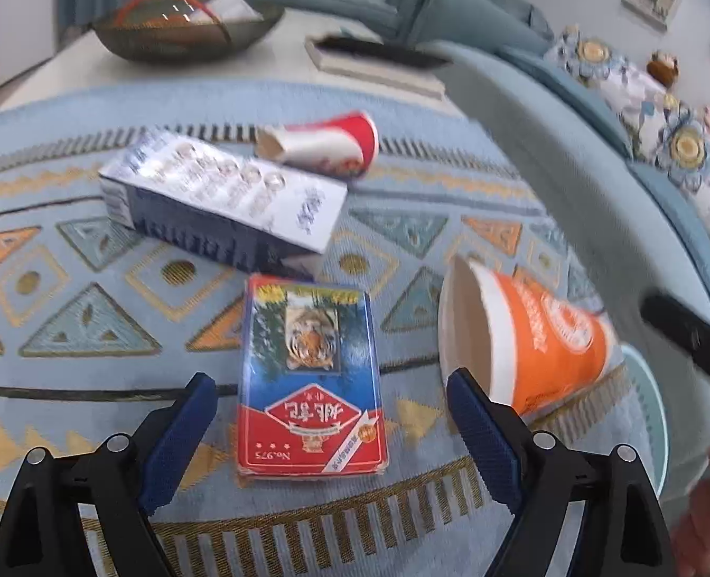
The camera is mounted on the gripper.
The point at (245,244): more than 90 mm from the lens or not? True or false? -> True
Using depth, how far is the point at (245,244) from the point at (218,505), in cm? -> Close to 12.0 cm.
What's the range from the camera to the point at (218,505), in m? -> 0.102 m, roughly.
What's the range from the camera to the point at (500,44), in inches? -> Maybe 37.5 in.
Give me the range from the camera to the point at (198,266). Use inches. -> Close to 6.3 in.
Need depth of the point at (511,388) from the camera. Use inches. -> Estimated at 5.2 in.
